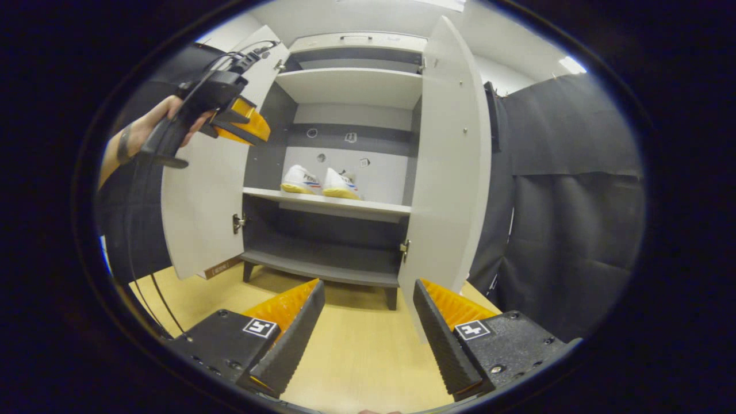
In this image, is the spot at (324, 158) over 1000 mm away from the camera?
no
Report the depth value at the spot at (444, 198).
approx. 250 mm
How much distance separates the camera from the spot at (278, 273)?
approx. 568 mm
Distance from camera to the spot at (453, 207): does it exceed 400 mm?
no
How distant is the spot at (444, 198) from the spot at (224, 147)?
approx. 492 mm
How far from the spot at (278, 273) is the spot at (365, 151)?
approx. 607 mm
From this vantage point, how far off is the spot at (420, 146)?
approx. 400 mm
